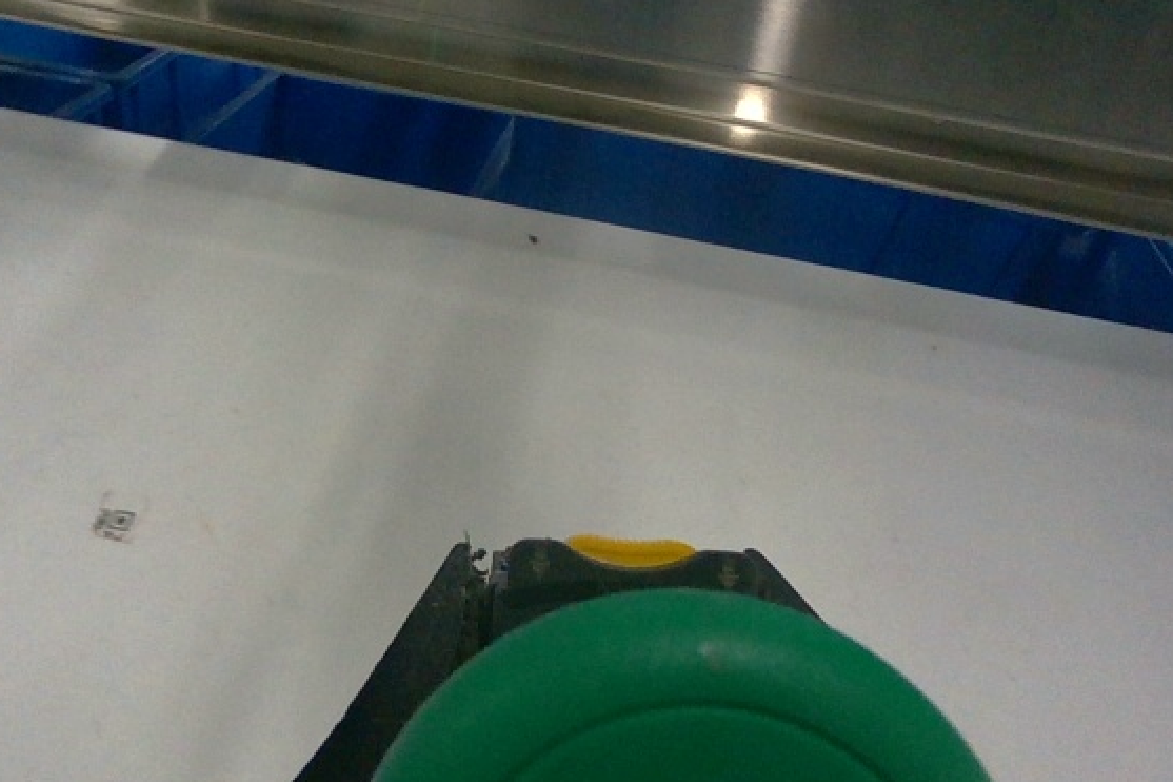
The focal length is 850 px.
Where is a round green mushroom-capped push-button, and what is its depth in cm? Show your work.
Location: (643, 730)
Edge pixels: (405, 731), (955, 731)
Size in pixels = 955 − 405 = 550 px
True size ≈ 4.1 cm
Depth = focal length × true size / size in pixels = 850 × 4.1 / 550 = 6.3 cm
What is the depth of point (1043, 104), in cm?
32.9
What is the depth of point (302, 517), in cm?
32.0
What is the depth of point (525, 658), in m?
0.064
